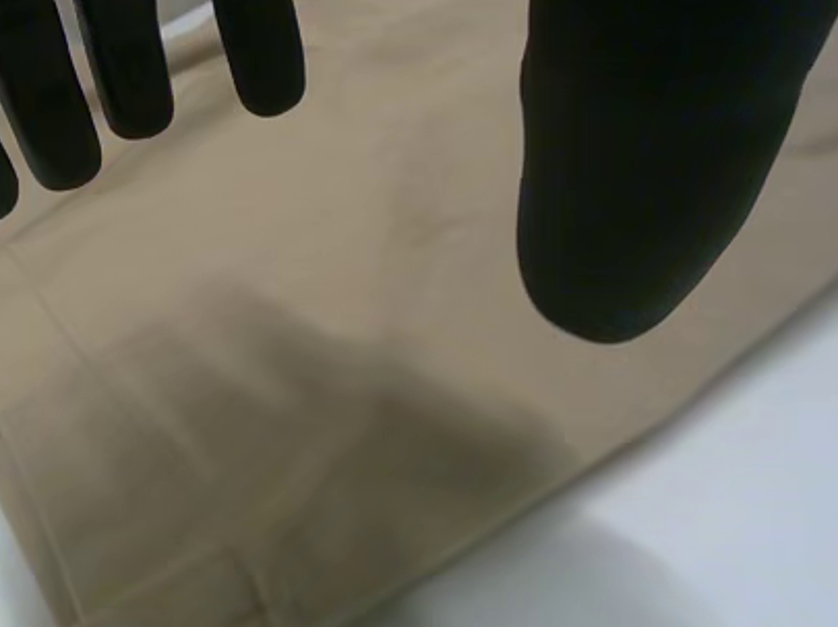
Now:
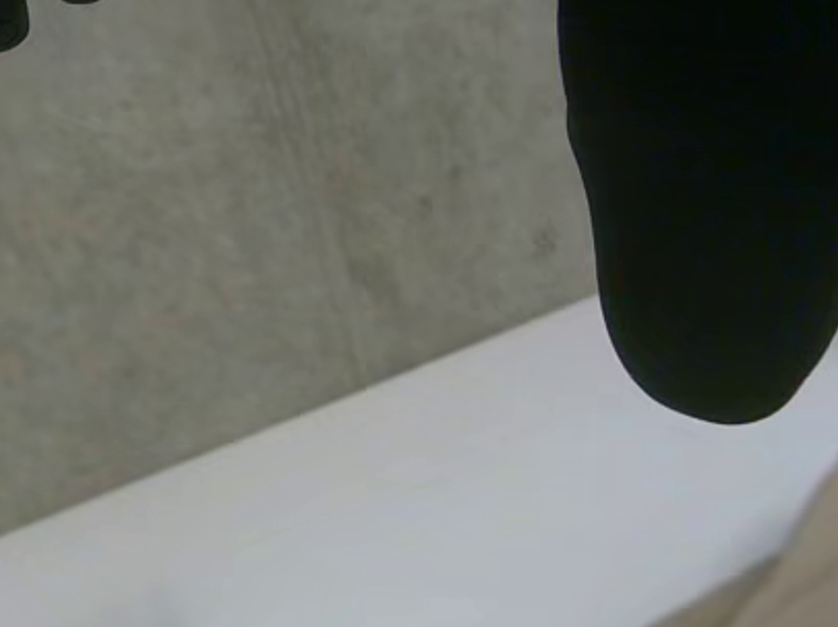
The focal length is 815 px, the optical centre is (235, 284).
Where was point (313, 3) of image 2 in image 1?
out of view
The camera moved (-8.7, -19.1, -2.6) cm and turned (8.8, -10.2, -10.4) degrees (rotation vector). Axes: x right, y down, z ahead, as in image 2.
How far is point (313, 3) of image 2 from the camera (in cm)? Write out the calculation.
Same point in image 1: out of view, so can't triangulate
Depth ≈ 68.8 cm
